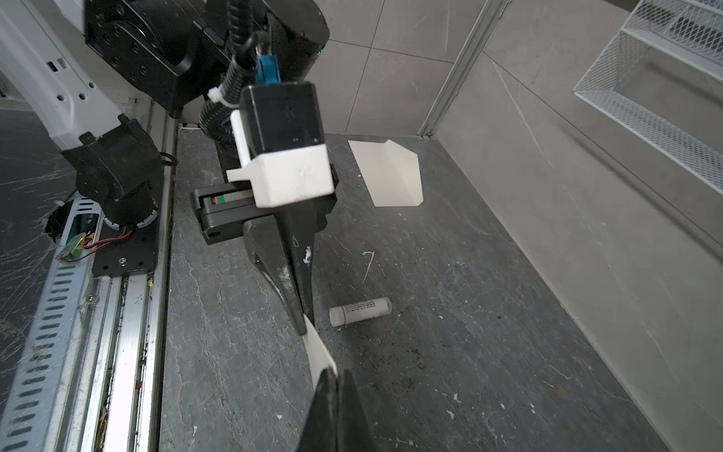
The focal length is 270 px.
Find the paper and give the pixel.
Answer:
[317, 349]

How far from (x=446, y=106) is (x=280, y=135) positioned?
0.870m

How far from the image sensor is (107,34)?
0.560 feet

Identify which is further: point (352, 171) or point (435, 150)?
point (435, 150)

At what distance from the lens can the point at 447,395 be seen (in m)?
0.401

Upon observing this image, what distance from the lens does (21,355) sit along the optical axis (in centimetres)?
26.3

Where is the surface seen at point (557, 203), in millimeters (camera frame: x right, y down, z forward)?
(413, -44, 619)

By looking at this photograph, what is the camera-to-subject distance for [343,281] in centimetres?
45.5

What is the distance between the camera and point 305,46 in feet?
0.536

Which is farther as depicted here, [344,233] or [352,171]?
[352,171]

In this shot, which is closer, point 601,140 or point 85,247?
point 85,247

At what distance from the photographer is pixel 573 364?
51.2 centimetres

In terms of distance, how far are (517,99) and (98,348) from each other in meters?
0.884

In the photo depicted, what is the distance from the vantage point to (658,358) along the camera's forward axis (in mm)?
501

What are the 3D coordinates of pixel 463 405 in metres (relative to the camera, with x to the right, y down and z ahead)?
(0.142, 0.239, 0.400)

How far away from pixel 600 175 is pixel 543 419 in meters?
0.419

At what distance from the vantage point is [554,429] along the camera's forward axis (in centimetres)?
42.7

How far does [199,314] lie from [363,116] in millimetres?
655
